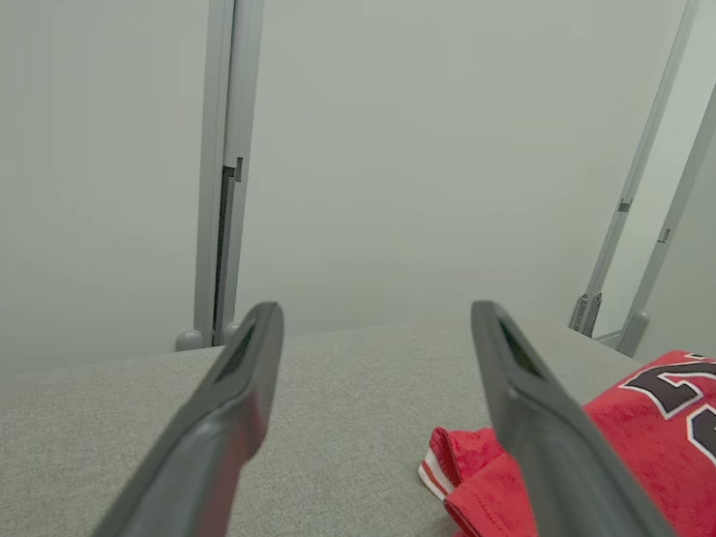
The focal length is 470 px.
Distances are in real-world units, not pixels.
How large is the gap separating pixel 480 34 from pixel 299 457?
756 mm

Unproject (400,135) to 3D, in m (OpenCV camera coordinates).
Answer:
(0.071, -0.221, 0.793)

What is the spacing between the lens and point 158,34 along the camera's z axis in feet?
1.86

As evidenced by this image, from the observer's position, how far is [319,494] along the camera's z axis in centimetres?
28.0

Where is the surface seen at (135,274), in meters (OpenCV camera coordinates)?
(-0.297, 0.008, 0.650)

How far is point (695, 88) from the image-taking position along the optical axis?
1.05 m

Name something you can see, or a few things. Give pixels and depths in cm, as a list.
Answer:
- garment (668,473): 25.5 cm

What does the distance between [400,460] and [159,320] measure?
1.596 ft

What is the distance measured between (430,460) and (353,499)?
0.07 meters

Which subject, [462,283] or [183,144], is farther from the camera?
[462,283]

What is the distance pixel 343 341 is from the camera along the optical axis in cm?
50.6

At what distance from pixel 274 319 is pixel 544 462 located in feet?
0.19

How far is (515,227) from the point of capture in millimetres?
1020

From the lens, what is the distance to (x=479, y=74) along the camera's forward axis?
827 millimetres

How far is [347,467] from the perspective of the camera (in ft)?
1.00

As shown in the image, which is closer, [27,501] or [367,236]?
[27,501]

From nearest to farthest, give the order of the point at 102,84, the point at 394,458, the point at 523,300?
the point at 394,458, the point at 102,84, the point at 523,300

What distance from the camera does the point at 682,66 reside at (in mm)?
1071
